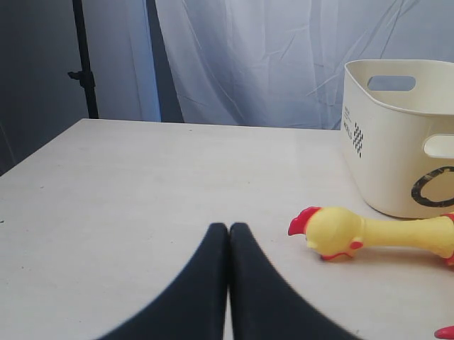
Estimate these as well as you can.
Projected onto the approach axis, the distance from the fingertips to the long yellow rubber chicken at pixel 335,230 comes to 0.200 meters.
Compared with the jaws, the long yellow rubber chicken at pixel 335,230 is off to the right.
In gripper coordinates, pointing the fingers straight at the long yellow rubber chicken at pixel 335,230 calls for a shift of 0.107 meters right and 0.123 meters down.
